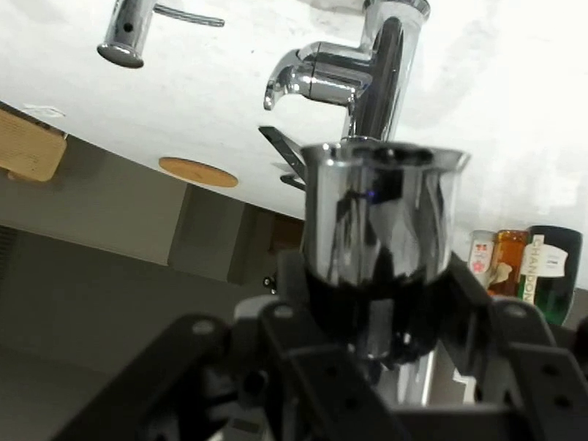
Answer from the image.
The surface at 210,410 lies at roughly 11.7 cm from the camera.
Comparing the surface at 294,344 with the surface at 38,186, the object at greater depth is the surface at 38,186.
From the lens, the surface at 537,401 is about 9.0 cm away.
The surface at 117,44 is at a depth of 41.3 cm.
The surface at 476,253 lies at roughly 118.1 cm from the camera.
